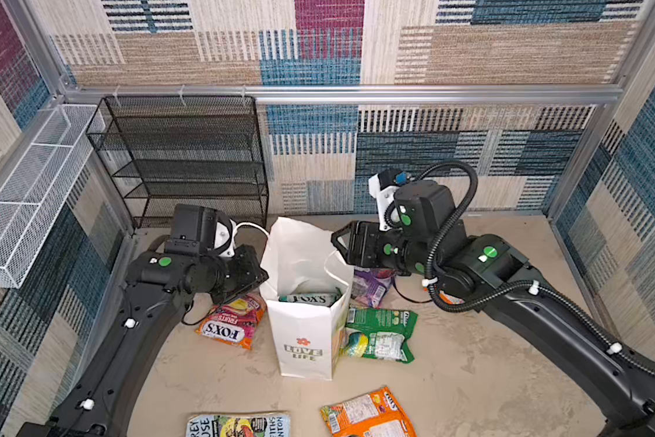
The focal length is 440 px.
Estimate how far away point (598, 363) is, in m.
0.449
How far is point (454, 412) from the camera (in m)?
0.891
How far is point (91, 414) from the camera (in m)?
0.425
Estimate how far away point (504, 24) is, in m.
0.885
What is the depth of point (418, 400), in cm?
90.7
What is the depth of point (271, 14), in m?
0.854
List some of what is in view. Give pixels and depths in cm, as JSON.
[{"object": "large orange fruits candy bag", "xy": [370, 426], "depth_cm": 84.1}, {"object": "black wire shelf rack", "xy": [163, 153], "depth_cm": 110.5}, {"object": "green spring tea candy bag", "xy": [376, 334], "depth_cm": 97.2}, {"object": "white wire mesh basket", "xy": [5, 246], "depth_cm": 71.8}, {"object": "pink yellow Fox's candy bag", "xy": [236, 320], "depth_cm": 98.1}]
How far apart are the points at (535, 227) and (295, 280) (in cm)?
71.2
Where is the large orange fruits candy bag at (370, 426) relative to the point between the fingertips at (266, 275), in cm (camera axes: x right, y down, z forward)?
19.4, 28.7, 3.5
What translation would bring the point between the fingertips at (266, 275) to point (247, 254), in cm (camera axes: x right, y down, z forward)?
-1.6, -3.8, -10.1
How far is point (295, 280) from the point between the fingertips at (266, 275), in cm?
21.8
